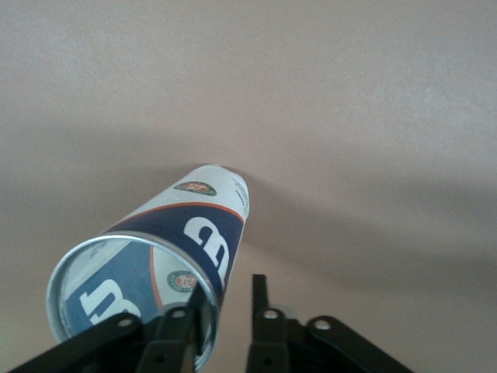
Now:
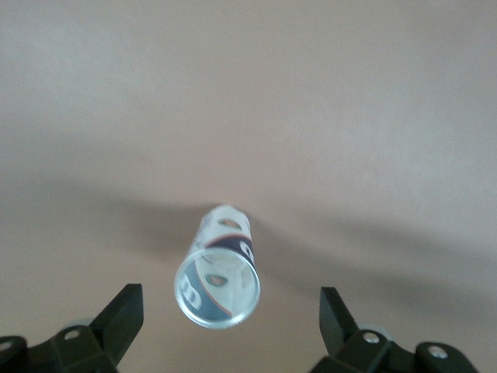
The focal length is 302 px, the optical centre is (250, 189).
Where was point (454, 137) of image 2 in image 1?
out of view
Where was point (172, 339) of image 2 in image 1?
hidden
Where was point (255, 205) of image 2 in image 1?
[257, 162]
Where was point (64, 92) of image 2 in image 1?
out of view
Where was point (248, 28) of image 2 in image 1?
out of view
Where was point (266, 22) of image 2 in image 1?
out of view
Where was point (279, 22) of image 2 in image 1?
out of view
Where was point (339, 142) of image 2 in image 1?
[381, 47]
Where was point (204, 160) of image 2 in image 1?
[175, 102]
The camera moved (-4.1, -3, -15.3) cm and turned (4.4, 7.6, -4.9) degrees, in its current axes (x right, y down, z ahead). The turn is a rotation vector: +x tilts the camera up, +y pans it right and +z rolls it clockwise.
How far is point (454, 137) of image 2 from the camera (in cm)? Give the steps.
Same point in image 1: out of view, so can't triangulate
Estimated depth ~ 46.4 cm
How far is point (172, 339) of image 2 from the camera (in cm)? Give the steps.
Same point in image 1: hidden, so can't triangulate
Estimated depth ~ 49.5 cm
